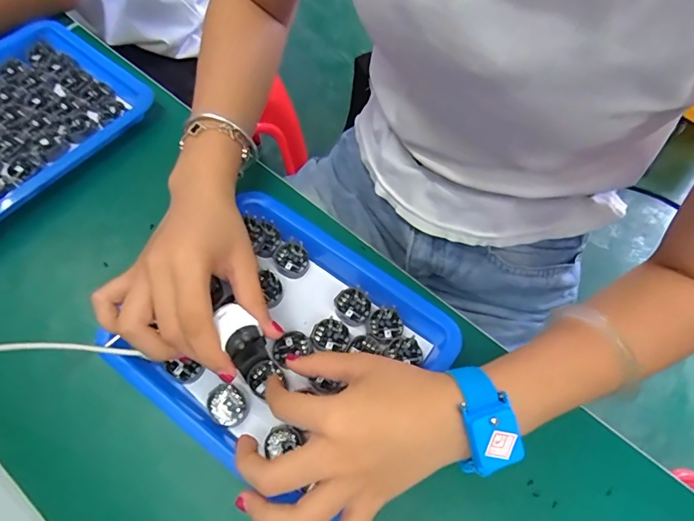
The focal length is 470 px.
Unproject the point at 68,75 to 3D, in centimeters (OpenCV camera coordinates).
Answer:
(-27.2, -18.1, 45.6)

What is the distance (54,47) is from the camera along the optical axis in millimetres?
467

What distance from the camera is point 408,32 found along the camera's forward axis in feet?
0.887

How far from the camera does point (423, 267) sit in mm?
479

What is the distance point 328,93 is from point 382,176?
41.17 inches

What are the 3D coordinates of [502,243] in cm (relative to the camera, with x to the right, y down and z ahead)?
(14.6, -1.6, 43.7)

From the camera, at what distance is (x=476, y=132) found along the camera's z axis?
1.041ft

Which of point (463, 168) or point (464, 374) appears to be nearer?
point (464, 374)

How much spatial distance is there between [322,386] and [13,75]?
426 millimetres

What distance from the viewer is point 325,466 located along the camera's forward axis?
25.6cm

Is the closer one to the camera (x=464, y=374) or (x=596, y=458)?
(x=464, y=374)

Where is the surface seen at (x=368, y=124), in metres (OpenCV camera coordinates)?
(0.022, -0.145, 0.495)

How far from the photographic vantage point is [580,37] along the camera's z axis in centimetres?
21.6

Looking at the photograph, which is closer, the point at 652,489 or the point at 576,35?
the point at 576,35

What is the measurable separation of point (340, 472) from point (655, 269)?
242 mm

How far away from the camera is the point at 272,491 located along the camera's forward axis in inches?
9.85

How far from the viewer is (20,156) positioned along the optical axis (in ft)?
1.350

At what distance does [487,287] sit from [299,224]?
8.00 inches

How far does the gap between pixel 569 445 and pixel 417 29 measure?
298mm

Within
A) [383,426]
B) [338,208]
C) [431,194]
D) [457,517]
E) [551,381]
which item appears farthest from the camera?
[338,208]

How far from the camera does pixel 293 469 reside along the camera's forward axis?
256 mm

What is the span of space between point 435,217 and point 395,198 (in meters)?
0.043

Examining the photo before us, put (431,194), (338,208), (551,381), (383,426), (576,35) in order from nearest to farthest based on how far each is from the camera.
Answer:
(576,35) → (383,426) → (551,381) → (431,194) → (338,208)
